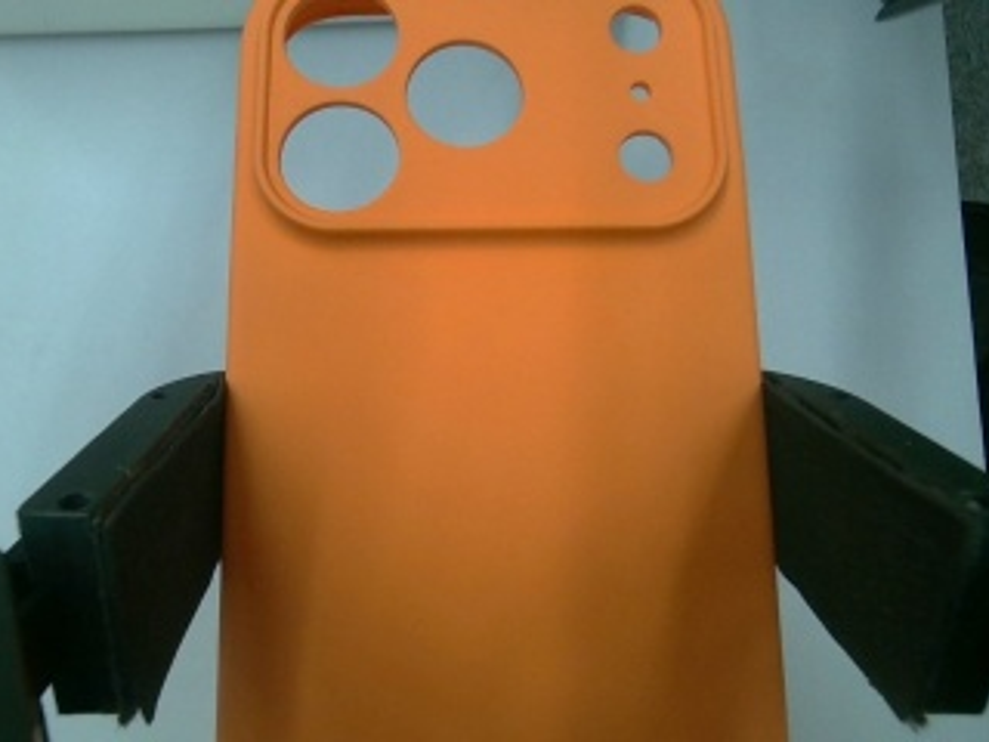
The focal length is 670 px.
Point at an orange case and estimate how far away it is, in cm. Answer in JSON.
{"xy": [499, 558], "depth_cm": 8.2}
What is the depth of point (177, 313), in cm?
22.7
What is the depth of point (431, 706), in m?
0.079
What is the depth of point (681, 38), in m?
0.091
